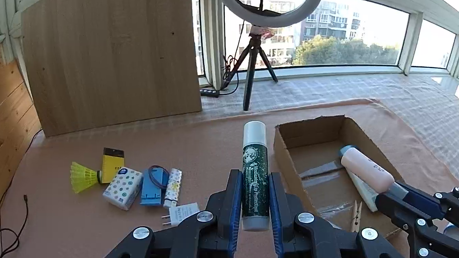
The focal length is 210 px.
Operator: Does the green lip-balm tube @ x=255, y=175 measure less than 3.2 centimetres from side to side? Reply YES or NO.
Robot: YES
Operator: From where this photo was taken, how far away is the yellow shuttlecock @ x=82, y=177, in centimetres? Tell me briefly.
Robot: The yellow shuttlecock @ x=82, y=177 is at a depth of 28.5 centimetres.
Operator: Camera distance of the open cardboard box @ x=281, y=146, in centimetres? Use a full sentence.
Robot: The open cardboard box @ x=281, y=146 is at a depth of 34.9 centimetres.
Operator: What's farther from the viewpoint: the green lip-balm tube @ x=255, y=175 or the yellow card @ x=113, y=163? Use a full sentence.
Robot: For the green lip-balm tube @ x=255, y=175 versus the yellow card @ x=113, y=163, the deeper object is the yellow card.
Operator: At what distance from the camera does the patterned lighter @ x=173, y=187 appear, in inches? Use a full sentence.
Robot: The estimated depth of the patterned lighter @ x=173, y=187 from the camera is 12.7 inches.
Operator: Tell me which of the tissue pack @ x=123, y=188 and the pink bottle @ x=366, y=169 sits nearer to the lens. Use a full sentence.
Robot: Comparing the tissue pack @ x=123, y=188 and the pink bottle @ x=366, y=169, the smaller distance from the camera belongs to the pink bottle.
